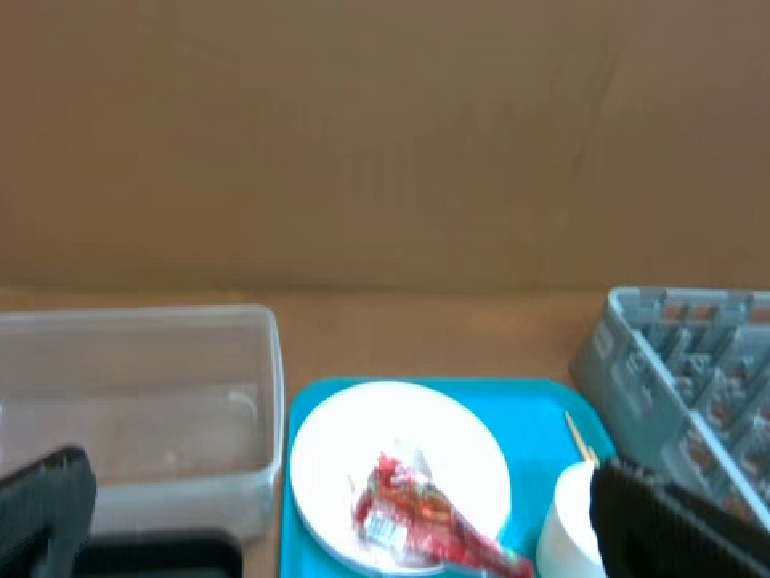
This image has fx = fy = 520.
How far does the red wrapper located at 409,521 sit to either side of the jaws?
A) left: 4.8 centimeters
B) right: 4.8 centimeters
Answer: B
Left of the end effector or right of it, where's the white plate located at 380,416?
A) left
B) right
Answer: B
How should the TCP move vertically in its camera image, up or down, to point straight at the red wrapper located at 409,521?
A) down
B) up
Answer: A
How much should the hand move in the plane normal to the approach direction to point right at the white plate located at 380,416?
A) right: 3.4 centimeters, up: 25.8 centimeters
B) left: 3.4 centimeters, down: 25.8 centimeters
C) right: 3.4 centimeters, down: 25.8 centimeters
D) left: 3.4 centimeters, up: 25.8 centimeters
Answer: C
